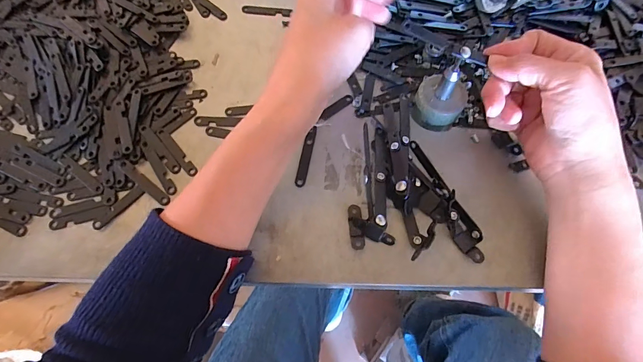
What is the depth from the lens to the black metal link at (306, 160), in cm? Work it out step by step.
Edge pixels: (313, 127), (299, 187)
Actual span across the line of sight ≈ 5.1 cm
Apparent span = √((313 - 299)² + (187 - 127)²) = 62 px
Focal length ≈ 350 px
Distance from the camera = focal length × actual span / apparent span = 350 × 5.1 / 62 = 28.8 cm
